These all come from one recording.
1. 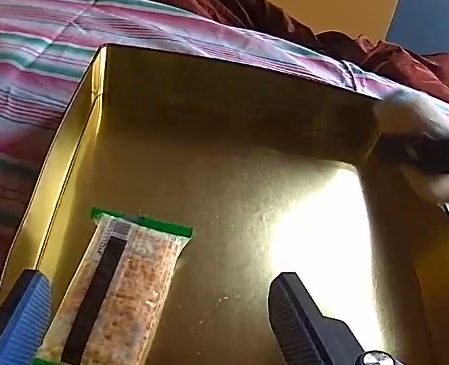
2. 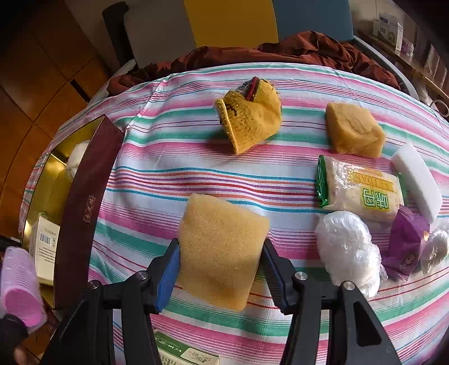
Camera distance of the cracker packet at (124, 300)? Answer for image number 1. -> Roughly 8.0 in
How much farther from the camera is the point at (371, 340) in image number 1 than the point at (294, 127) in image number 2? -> 3.2 in
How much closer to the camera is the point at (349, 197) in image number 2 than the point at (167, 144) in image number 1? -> 8.7 in
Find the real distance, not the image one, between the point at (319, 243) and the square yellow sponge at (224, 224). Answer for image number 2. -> Roughly 2.8 in
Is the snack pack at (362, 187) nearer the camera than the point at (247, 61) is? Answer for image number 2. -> Yes
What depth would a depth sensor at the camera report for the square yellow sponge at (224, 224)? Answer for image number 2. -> Roughly 4.1 in
